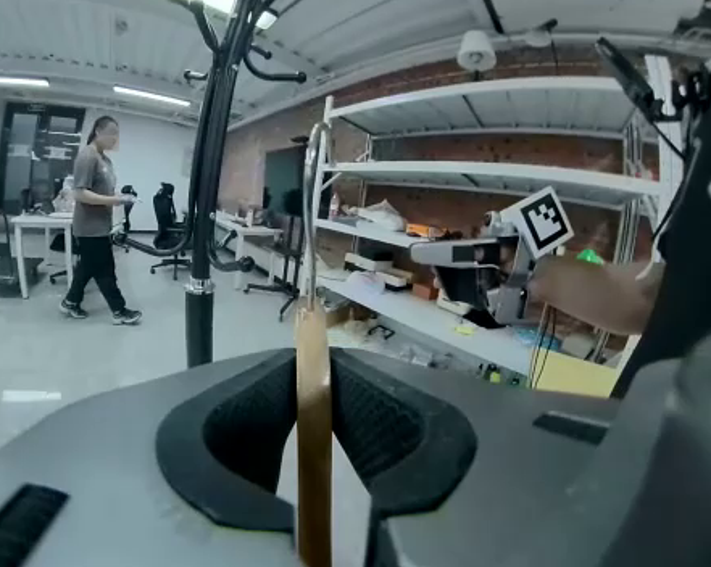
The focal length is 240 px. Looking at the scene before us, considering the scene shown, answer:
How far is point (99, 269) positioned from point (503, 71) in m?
3.47

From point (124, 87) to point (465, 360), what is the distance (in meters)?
5.07

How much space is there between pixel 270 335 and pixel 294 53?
10.099 ft

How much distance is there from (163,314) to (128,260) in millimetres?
1860

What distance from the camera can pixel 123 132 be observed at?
276.9 centimetres

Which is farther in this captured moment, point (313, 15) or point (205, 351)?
point (313, 15)

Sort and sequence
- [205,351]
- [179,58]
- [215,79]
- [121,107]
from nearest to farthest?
[215,79] < [205,351] < [179,58] < [121,107]

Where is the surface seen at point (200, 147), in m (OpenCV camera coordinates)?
(-0.237, -0.208, 0.287)

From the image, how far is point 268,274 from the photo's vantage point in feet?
11.06

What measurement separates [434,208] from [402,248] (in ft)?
1.38

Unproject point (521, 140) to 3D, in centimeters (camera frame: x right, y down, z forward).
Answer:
(119.4, -90.1, 138.7)

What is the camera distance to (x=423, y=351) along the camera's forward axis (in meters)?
1.79

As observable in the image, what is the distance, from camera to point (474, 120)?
1368 mm

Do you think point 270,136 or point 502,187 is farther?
point 270,136

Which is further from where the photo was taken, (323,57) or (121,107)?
(121,107)

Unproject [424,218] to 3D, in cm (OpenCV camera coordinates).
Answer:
(57.8, -51.5, 195.0)

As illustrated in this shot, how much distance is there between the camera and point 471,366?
70.10 inches

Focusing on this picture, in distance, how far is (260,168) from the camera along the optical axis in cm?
336.2

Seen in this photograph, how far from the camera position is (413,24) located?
143.8cm

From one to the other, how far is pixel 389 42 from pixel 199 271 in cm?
280.5

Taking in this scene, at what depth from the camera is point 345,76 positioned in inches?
79.56

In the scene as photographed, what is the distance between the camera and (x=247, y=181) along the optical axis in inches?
143.43

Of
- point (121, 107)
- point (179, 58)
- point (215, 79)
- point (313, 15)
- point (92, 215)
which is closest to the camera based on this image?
point (215, 79)
